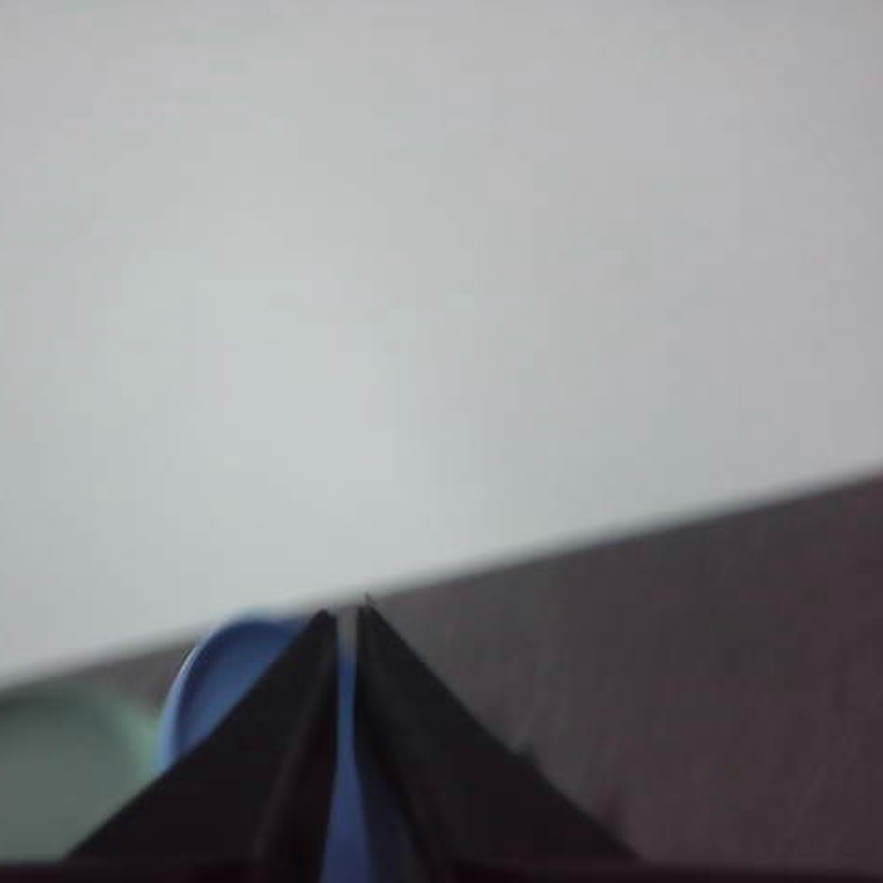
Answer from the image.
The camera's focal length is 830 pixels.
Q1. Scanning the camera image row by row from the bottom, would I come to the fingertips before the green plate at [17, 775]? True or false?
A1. False

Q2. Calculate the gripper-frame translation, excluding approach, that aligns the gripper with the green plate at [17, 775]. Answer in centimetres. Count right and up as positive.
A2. (-17.1, -25.2)

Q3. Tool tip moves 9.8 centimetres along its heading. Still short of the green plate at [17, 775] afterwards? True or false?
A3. True

